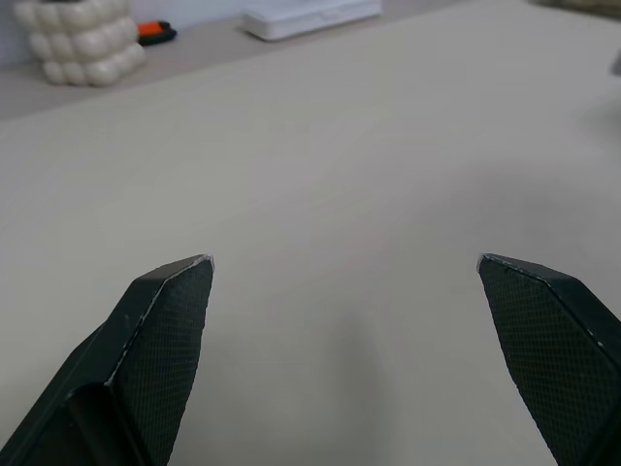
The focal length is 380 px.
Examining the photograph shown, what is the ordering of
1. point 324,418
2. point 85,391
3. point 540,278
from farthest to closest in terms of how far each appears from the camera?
1. point 324,418
2. point 540,278
3. point 85,391

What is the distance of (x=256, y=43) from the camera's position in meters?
0.502

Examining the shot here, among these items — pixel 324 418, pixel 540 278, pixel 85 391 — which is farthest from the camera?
pixel 324 418

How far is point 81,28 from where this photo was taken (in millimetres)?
375

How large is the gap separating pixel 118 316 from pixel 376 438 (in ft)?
0.306

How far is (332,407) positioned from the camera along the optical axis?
0.131 meters

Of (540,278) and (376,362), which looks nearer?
(540,278)

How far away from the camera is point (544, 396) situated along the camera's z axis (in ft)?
0.241

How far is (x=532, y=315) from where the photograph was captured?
0.078m

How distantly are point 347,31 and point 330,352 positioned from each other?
0.482 metres

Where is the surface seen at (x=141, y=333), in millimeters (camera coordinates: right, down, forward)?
(-28, 16, 63)

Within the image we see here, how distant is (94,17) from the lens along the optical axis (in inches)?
14.75

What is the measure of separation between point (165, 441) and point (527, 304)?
2.98 inches

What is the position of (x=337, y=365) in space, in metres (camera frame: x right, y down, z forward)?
(0.010, 0.049, 0.144)

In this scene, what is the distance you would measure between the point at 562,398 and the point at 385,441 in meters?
0.066

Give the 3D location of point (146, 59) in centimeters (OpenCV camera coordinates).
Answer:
(-19.7, -21.0, 45.2)

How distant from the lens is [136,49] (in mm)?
427

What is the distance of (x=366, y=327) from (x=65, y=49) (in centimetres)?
42.7

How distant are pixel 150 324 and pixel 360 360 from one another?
98 millimetres

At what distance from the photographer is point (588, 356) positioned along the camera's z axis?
0.203 feet

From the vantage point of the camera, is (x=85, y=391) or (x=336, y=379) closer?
(x=85, y=391)

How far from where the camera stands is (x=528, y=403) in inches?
3.10

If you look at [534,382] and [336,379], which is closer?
[534,382]
